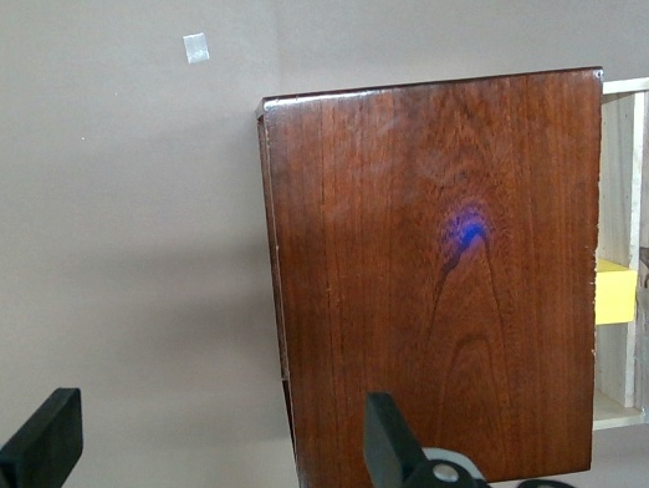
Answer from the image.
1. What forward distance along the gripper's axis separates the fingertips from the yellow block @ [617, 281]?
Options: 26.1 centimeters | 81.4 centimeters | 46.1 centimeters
26.1 centimeters
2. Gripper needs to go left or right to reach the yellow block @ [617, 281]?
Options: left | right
right
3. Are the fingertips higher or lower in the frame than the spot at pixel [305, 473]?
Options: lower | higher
higher
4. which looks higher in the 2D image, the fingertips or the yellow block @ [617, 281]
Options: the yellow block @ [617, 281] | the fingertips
the yellow block @ [617, 281]
